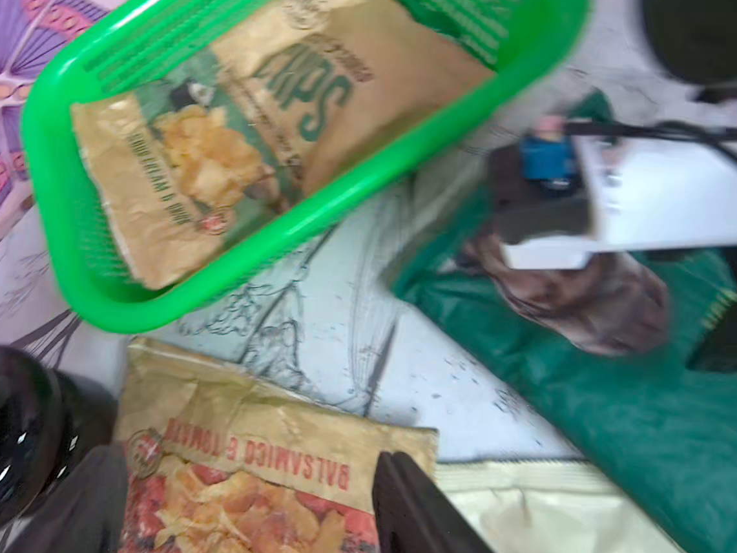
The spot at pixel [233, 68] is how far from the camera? 346mm
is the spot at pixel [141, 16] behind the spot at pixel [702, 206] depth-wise yes
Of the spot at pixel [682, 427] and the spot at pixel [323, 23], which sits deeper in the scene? the spot at pixel [323, 23]
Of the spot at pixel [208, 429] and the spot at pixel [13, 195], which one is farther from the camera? the spot at pixel [13, 195]
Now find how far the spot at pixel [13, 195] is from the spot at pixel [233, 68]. 275mm
